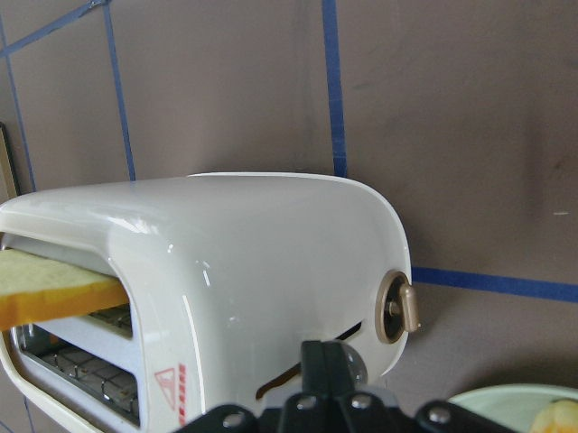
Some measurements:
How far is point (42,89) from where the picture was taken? about 50.3 cm
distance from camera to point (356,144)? about 27.2 cm
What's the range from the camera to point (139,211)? about 16.6 cm
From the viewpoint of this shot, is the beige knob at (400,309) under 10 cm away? nope
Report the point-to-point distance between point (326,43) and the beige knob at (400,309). about 17.1 cm
